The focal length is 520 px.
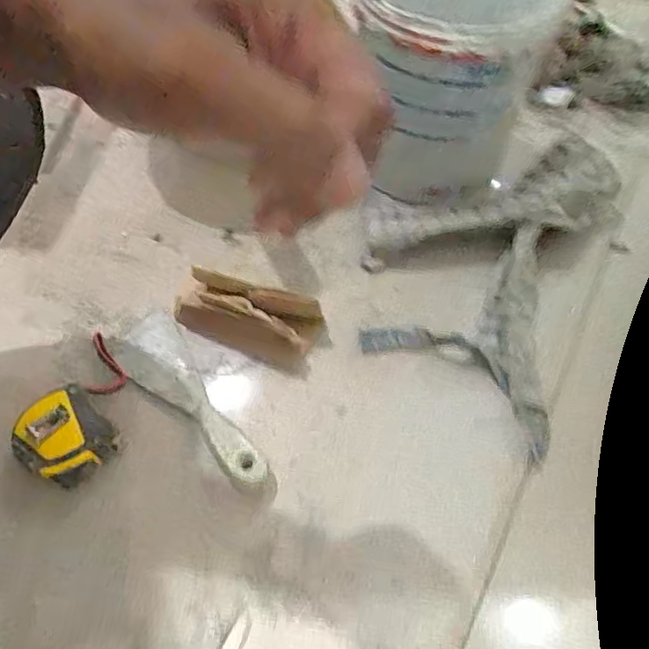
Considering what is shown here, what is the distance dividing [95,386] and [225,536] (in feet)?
0.609

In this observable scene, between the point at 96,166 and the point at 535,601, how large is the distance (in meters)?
0.630

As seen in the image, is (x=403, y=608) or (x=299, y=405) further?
(x=299, y=405)

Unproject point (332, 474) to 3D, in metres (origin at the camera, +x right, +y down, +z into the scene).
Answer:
(0.007, 0.127, 0.436)

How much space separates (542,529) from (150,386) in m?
0.353

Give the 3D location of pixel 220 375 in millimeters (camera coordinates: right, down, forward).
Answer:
(-96, 47, 476)

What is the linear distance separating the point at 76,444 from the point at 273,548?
0.177 meters

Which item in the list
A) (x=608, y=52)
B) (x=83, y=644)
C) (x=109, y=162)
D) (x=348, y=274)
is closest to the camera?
(x=83, y=644)

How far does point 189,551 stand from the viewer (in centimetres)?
40.4

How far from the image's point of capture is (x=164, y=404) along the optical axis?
461mm

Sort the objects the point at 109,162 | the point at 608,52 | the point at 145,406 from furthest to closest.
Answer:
the point at 608,52
the point at 109,162
the point at 145,406

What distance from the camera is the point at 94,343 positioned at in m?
0.495

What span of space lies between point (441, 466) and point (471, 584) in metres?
0.090

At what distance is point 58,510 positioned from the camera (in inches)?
16.76

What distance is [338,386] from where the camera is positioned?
1.556 feet

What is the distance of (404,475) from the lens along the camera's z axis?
43.1cm

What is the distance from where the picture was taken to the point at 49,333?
0.508 metres

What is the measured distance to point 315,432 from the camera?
0.452m

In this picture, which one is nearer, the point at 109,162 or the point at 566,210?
the point at 566,210

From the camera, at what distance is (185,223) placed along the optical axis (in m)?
0.577

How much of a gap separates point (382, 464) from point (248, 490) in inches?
4.47

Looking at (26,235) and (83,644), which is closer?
(83,644)

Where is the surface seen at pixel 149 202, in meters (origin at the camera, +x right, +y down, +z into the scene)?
(-0.202, -0.140, 0.594)
